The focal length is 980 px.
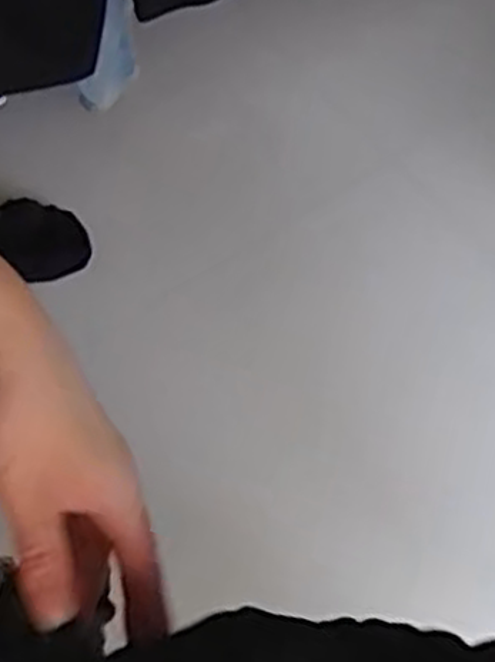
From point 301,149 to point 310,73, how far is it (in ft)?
0.436

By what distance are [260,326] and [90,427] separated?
4.248 ft

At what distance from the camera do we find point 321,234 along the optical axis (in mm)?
1731

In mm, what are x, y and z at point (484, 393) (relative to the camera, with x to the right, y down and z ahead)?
(396, 101, 1665)

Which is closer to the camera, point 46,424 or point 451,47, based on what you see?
point 46,424

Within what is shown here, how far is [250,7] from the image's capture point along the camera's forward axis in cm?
164.9

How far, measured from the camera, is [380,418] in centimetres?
168.6

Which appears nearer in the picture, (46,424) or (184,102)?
(46,424)

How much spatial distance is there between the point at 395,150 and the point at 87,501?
4.568 feet

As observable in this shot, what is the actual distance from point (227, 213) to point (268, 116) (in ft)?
0.616

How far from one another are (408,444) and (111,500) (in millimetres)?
1284

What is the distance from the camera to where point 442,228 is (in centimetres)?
170.8

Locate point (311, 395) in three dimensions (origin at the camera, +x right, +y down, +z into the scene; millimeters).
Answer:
(109, 109, 1694)

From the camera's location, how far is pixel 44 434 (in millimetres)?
404

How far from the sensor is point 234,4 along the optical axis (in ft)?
5.385

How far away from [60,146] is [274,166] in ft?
1.223

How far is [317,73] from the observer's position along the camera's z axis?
1700 millimetres

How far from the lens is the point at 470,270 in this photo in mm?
1693

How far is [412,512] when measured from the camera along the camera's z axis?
1.636m

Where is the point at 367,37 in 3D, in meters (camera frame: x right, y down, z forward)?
(0.213, -0.521, 1.714)
